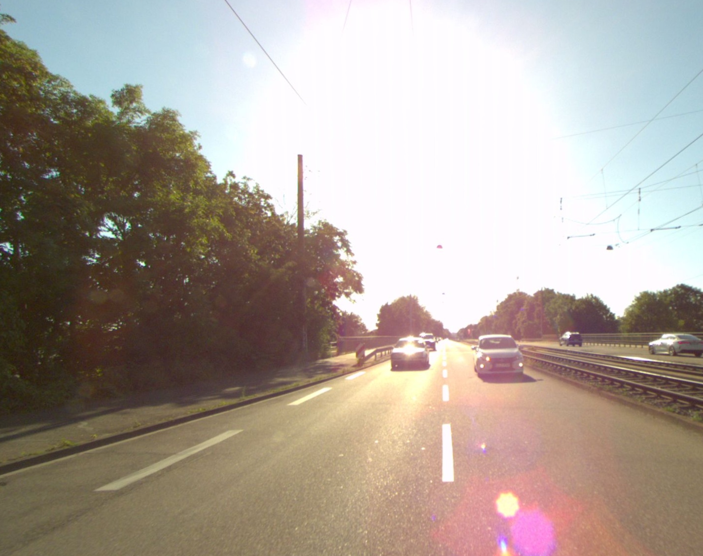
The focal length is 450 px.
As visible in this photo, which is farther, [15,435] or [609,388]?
[609,388]

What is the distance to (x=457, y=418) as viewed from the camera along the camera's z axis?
8.32 meters

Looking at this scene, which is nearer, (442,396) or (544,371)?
(442,396)

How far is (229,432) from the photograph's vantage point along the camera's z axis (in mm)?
8678

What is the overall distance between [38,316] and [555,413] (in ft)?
61.1

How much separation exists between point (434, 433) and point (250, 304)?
47.5ft

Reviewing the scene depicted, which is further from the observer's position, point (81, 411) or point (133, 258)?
point (133, 258)

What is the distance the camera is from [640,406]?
24.5ft

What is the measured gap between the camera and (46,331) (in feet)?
59.0

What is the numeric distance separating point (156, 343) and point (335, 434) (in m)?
11.3

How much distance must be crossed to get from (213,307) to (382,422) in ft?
37.2

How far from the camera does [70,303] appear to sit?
16.3 metres

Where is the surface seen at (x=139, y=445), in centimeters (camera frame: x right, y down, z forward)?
(-337, 282, 817)

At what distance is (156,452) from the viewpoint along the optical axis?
7.57 m

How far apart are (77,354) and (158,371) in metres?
2.38

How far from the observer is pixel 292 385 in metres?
15.4

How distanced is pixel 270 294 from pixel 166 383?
700 cm

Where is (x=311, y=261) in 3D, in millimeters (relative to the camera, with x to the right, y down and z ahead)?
(-2133, -960, 30450)

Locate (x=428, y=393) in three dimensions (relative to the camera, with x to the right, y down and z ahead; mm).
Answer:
(2210, 3219, 12112)

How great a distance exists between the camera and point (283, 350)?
22251 mm

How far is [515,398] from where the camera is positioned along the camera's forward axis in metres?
10.4

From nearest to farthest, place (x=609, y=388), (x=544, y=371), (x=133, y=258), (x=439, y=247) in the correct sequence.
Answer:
1. (x=609, y=388)
2. (x=544, y=371)
3. (x=133, y=258)
4. (x=439, y=247)

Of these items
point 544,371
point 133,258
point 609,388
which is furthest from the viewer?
point 133,258
